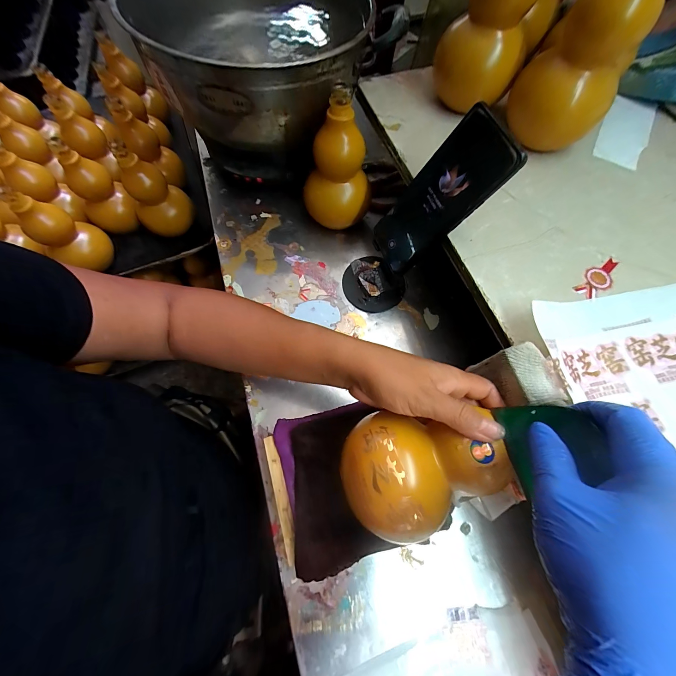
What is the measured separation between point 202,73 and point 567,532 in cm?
46.6

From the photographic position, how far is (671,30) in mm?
337

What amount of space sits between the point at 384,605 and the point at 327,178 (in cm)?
50.4

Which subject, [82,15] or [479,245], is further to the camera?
[82,15]

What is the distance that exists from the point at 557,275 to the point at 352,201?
0.924 ft

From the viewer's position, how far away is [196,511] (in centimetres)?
30.0

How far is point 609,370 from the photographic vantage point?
0.257 meters

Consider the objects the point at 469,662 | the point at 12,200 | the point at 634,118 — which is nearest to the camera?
the point at 469,662

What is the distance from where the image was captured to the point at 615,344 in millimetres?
265

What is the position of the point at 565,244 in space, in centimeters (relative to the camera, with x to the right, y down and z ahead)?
(24.3, -9.9, 30.7)

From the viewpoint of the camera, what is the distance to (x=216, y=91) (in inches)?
12.36

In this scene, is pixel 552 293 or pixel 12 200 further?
pixel 12 200

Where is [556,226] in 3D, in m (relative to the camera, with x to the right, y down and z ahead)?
(0.240, -0.122, 0.316)

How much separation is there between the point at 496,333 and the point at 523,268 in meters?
0.076

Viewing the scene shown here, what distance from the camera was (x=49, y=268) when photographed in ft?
0.670

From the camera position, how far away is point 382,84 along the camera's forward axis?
39.8 cm

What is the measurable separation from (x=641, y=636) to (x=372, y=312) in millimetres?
351

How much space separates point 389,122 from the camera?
0.376m

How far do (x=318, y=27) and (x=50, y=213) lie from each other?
50.0cm

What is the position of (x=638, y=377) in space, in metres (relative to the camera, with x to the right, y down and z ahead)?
(0.266, 0.035, 0.255)

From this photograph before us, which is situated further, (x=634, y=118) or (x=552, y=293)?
(x=634, y=118)

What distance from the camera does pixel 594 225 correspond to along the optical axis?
0.316m

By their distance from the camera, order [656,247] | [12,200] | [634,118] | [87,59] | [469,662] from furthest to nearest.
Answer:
[87,59] → [12,200] → [634,118] → [656,247] → [469,662]
